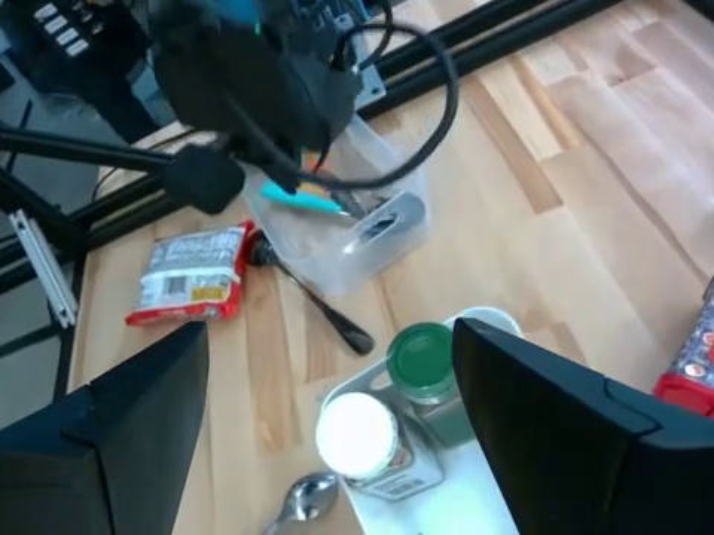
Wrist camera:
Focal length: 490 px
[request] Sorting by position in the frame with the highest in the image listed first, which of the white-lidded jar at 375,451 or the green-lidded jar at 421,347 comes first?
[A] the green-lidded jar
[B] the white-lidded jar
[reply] [A] the green-lidded jar
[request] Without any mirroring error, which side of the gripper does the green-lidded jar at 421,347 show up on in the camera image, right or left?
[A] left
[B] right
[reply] [B] right
